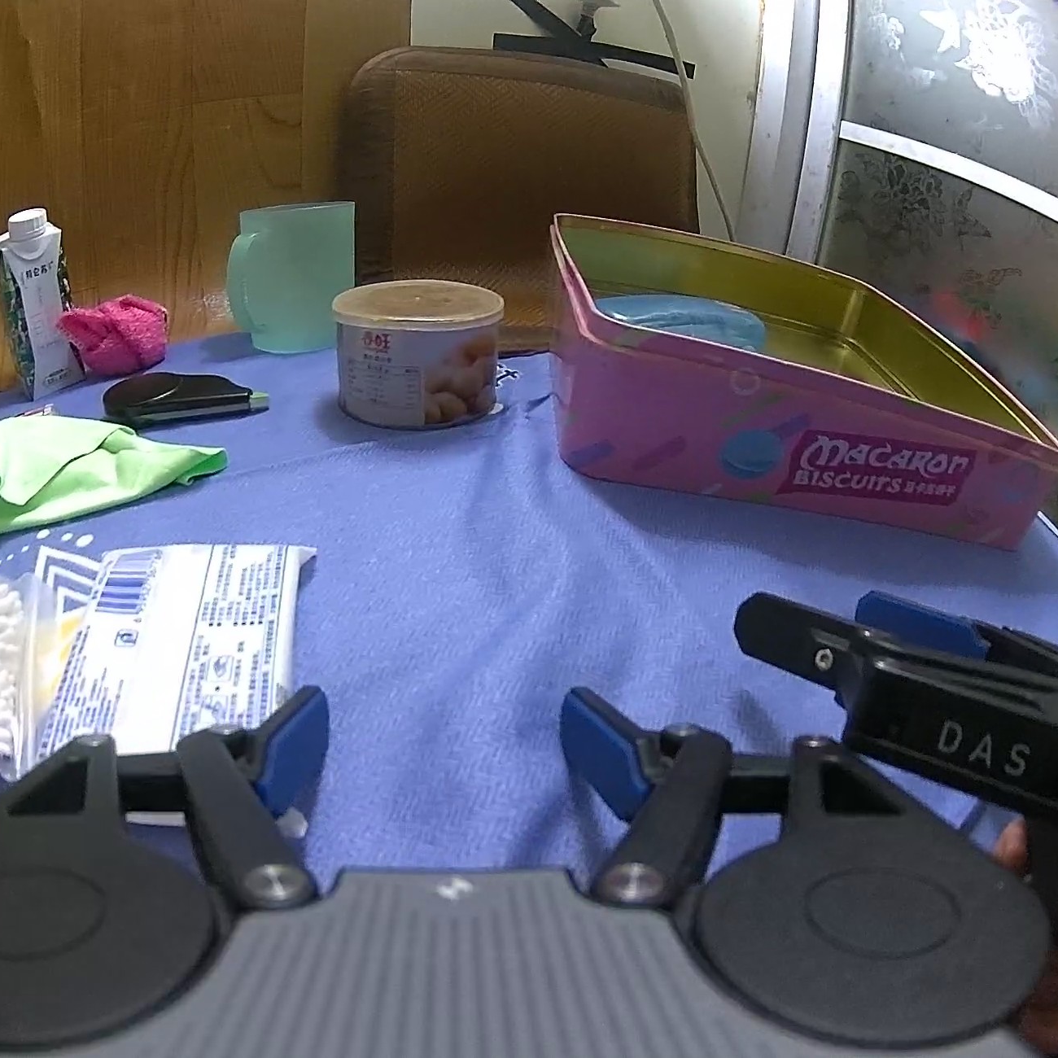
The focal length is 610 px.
Question: Before grasping, the arm should get the green cloth seen at (31, 481) into the image centre. Should the camera yaw left or right?
Answer: left

Question: In photo terms, if a rope tied to the pink Macaron biscuit tin seen at (804, 455) is pulled rightwards, does the pink Macaron biscuit tin seen at (804, 455) move toward the centre or away from the centre?
Answer: away from the centre

Question: If a scanner moves across this frame left to right, which of the white tissue pack seen at (194, 642) or the blue soft pack seen at (683, 318) gets scanned earlier?
Answer: the white tissue pack

